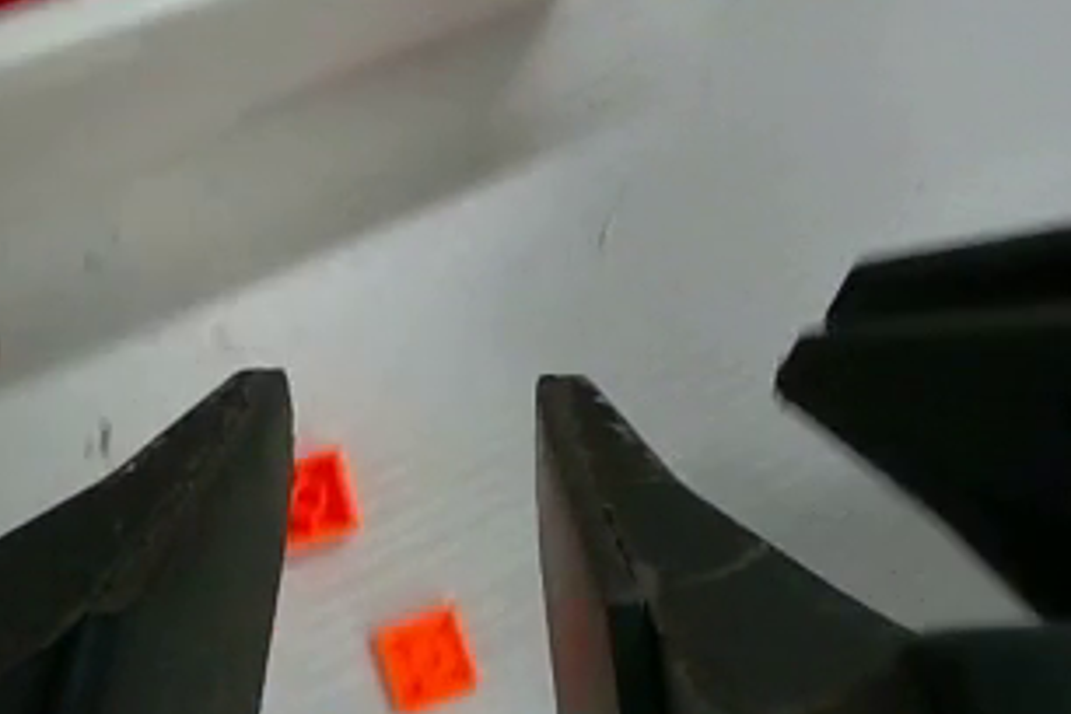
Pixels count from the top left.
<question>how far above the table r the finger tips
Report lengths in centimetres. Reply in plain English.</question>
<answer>The fingertips are 11.8 cm off the table.</answer>
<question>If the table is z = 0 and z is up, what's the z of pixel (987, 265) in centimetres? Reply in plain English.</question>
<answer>Pixel (987, 265) is 9.2 cm above the table.</answer>
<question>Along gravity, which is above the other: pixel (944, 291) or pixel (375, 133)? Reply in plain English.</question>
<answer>Of pixel (944, 291) and pixel (375, 133), pixel (944, 291) is higher.</answer>
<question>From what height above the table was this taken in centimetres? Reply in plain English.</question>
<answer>The camera is 26.4 cm above the table.</answer>
